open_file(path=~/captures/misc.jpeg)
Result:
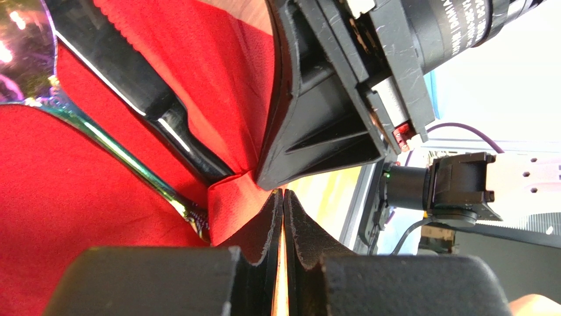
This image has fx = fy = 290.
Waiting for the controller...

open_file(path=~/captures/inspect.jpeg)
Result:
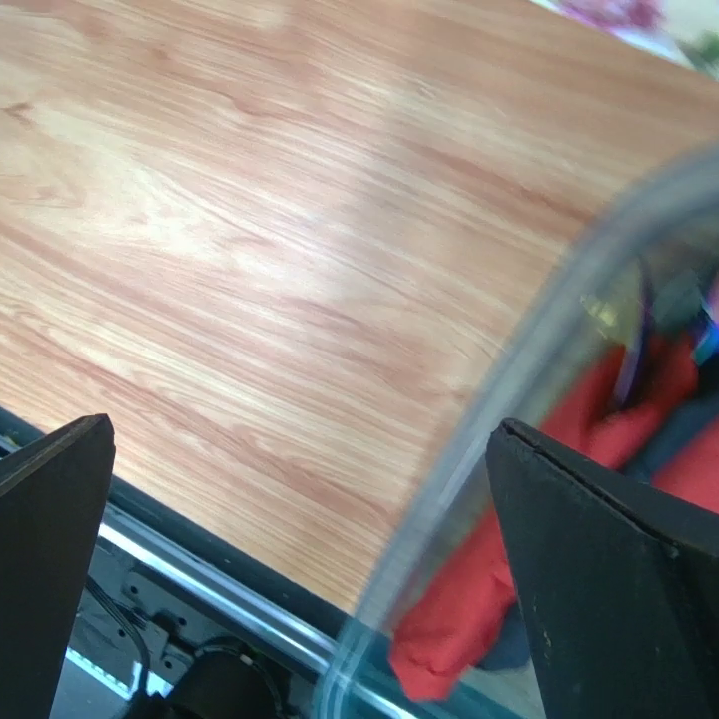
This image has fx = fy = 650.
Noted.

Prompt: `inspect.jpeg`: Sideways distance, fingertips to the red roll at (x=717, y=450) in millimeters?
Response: 170 mm to the right.

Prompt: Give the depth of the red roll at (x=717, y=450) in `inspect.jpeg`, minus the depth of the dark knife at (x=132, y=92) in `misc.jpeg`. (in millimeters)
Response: 145 mm.

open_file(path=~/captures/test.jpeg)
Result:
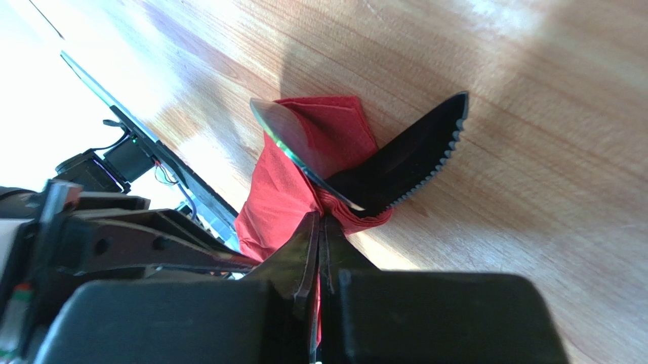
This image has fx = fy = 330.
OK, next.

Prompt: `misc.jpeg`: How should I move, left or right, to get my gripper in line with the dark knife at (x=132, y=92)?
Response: Left.

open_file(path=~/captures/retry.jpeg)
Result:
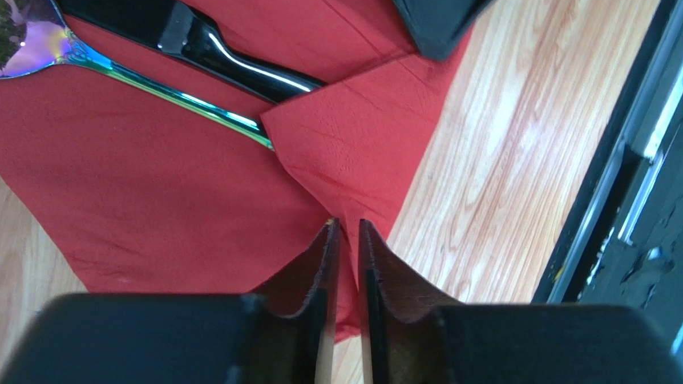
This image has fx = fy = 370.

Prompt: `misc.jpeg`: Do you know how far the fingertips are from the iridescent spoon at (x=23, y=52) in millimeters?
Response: 114 mm.

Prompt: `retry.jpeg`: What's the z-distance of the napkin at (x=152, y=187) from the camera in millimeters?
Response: 145 mm.

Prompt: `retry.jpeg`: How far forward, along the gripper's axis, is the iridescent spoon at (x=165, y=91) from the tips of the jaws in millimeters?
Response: 33 mm.

